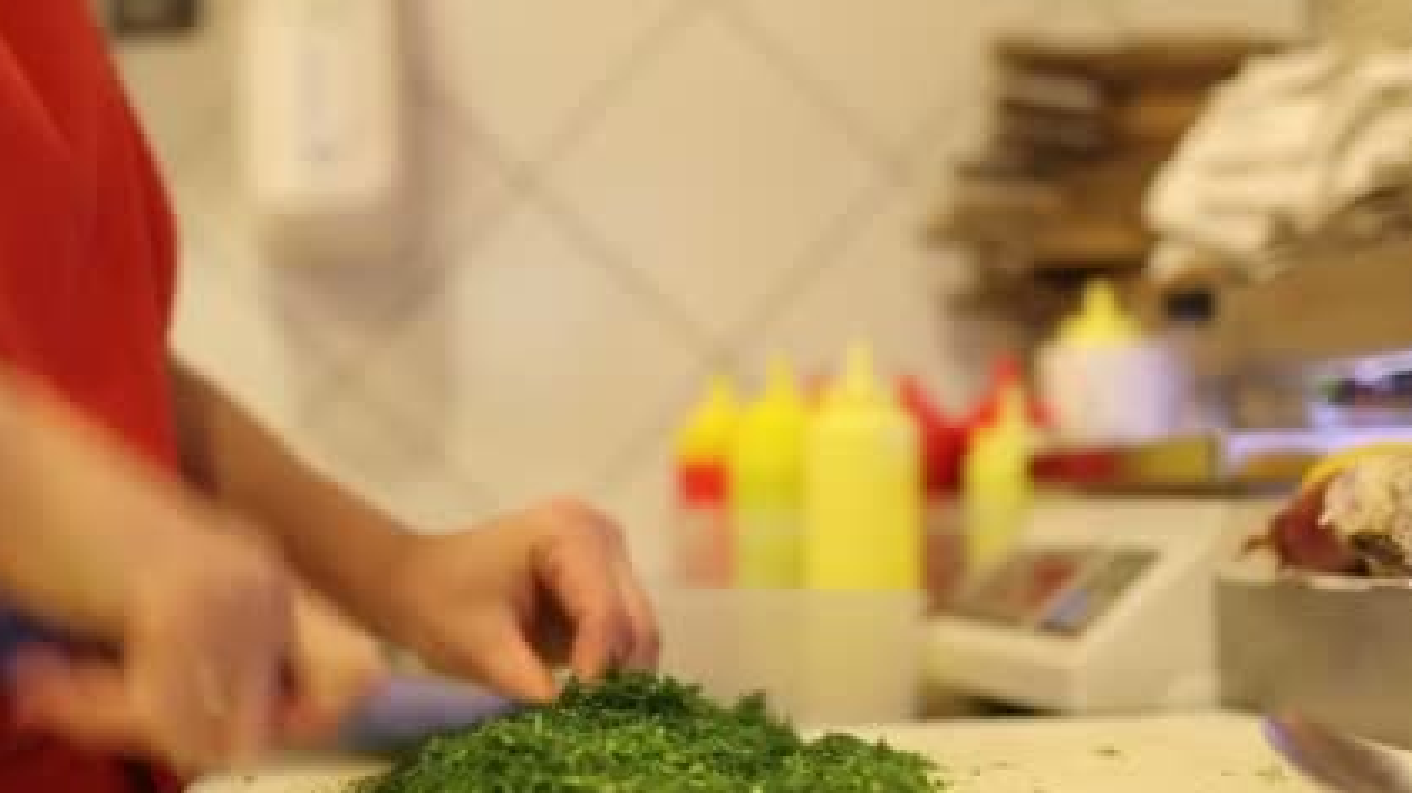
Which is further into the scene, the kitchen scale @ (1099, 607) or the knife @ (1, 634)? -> the kitchen scale
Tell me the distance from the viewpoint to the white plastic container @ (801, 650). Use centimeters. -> 146.8 cm
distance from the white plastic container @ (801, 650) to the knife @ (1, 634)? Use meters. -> 0.592 m
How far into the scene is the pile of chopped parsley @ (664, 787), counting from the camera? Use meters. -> 0.984 m
